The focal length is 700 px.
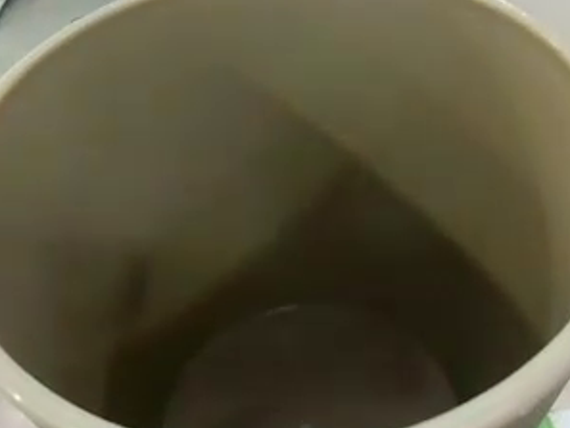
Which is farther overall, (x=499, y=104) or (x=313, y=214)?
(x=313, y=214)

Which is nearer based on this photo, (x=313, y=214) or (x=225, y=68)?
(x=225, y=68)

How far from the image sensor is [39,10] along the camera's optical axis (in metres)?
2.90

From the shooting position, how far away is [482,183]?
123mm

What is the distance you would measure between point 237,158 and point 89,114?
0.110 ft

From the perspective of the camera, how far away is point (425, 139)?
128 millimetres

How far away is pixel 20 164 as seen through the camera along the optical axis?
0.340 feet

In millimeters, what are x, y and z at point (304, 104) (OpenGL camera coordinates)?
(4, 21, -132)

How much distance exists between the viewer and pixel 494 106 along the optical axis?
11.2 centimetres

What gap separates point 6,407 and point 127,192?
202 millimetres

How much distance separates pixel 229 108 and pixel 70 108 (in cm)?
3.2

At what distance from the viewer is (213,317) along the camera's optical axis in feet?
0.53

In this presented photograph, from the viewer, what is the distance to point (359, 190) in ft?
0.47

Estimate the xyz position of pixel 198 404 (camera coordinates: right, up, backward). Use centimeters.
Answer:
(-2.0, -4.4, -15.7)

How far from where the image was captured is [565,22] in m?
0.45

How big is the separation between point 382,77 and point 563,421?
0.225 feet

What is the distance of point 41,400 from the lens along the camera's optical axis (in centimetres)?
6.6

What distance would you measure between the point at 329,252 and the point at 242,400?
0.04 meters

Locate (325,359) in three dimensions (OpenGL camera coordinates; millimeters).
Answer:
(9, -34, -161)
